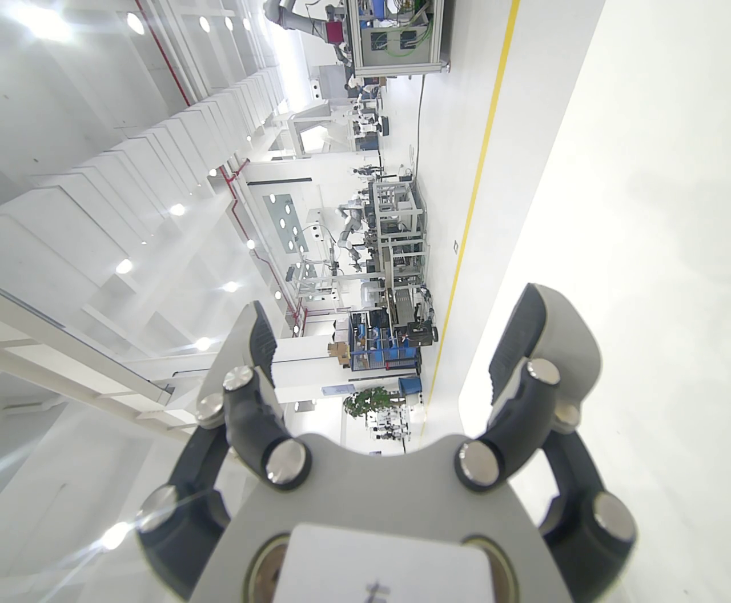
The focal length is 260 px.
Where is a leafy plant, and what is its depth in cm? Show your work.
Pixel: (374, 398)
Edges: (344, 409), (389, 393)
Size in pixels = √((389 − 344)² + (409 − 393)²) = 48 px
Physical size ≈ 113.5 cm
Depth = focal length × physical size / size in pixels = 260 × 113.5 / 48 = 614.8 cm
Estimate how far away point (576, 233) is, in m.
0.29
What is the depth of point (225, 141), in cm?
404.8
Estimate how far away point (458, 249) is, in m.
2.86
